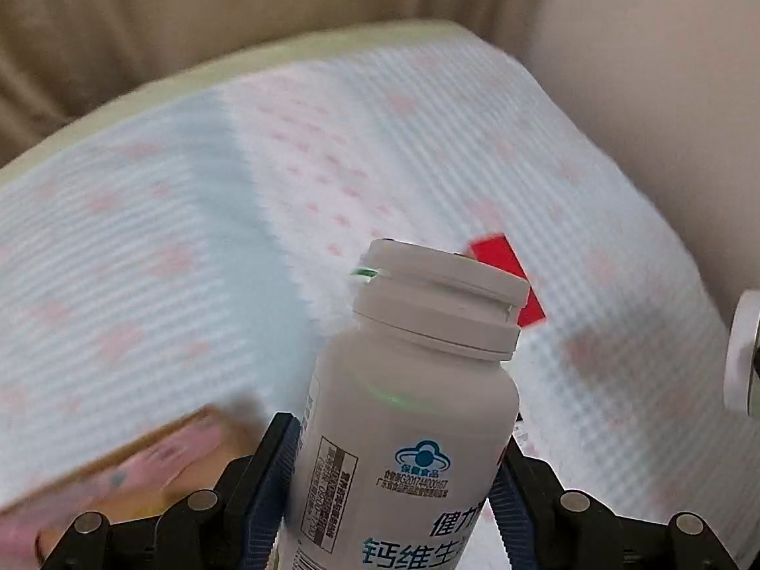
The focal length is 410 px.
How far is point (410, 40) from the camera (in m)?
0.59
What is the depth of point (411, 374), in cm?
8.1
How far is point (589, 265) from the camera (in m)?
0.47
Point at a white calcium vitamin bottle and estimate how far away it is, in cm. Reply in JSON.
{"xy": [400, 445], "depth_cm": 7.9}
